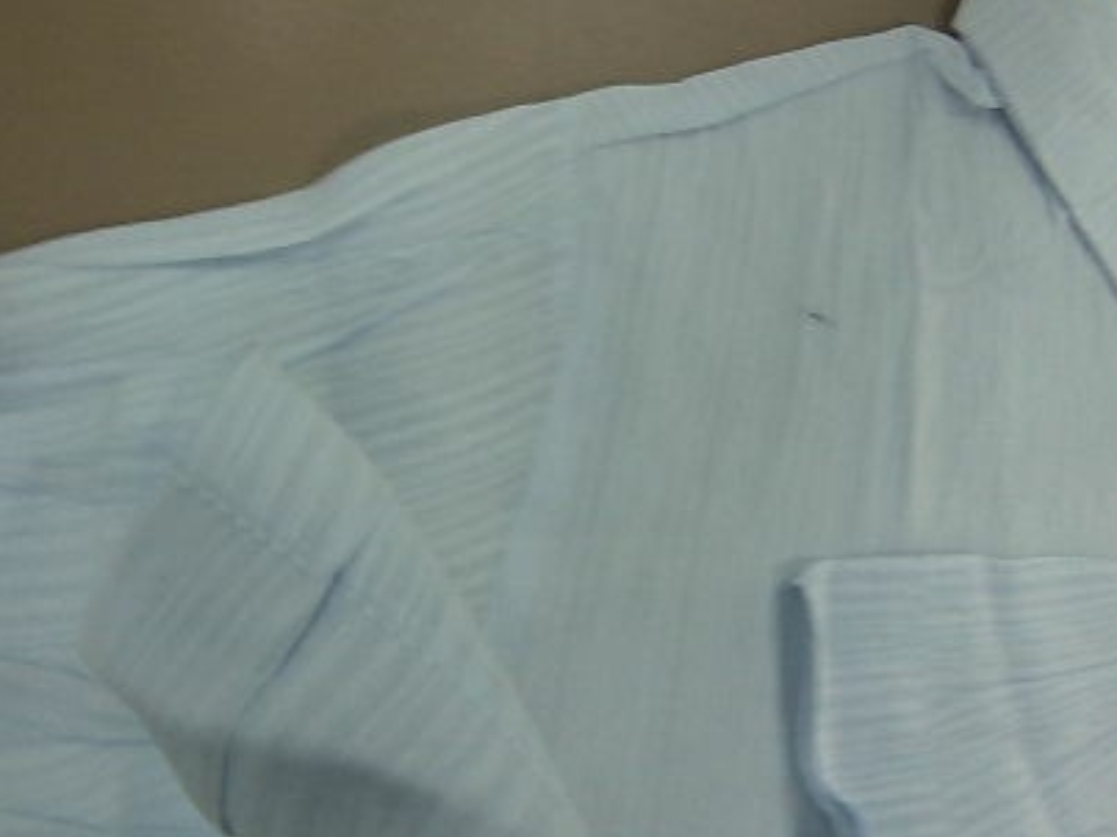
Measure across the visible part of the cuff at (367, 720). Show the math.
Actual span ≈ 5.1 cm
Edges: (220, 827), (483, 636)
Apparent span = √((483 - 220)² + (827 - 636)²) = 325 px
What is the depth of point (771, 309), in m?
0.38
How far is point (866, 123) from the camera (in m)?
0.40
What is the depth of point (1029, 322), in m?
0.42
